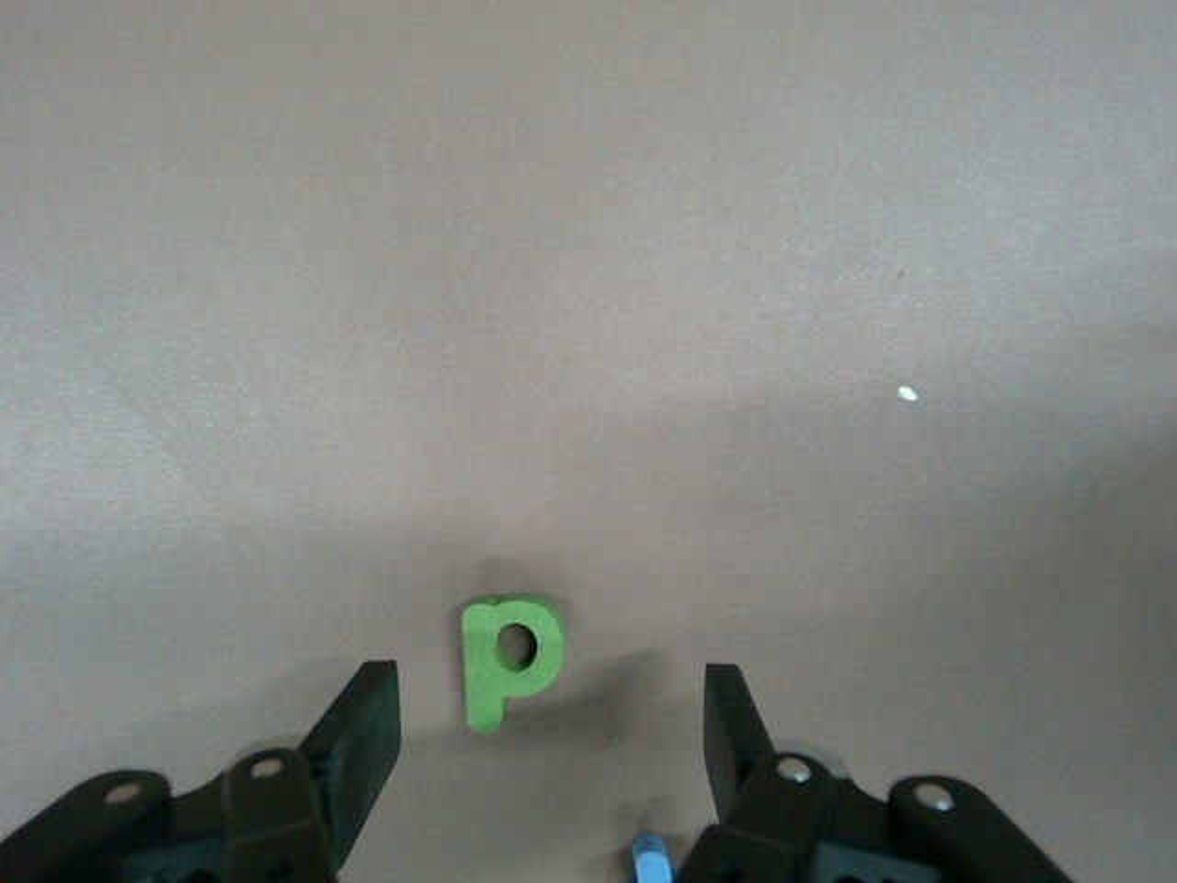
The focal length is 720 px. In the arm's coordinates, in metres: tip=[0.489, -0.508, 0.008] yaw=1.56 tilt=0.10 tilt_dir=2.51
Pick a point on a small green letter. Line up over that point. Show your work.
Small green letter: at (497, 679)
Where the gripper would land: (549, 693)
Gap right in the image ~ -0.012 m
Gap up in the image ~ 0.006 m
Image right, in the arm's axes = (cos(yaw), sin(yaw)) = (cos(1.56), sin(1.56)) = (0.011, 1.000)
Image up, in the arm's axes = (-sin(yaw), cos(yaw)) = (-1.000, 0.011)
Move = gap right * image right + gap up * image up = -0.012 * (0.011, 1.000) + 0.006 * (-1.000, 0.011) = (-0.006, -0.012) m
Goal = tip + move = (0.489, -0.508) + (-0.006, -0.012) = (0.483, -0.520) m
Length of the move = sqrt((-0.006)**2 + (-0.012)**2) = 0.013 m
Lined up before moving (within 0.02 m)? 0.013 < 0.02, so yes
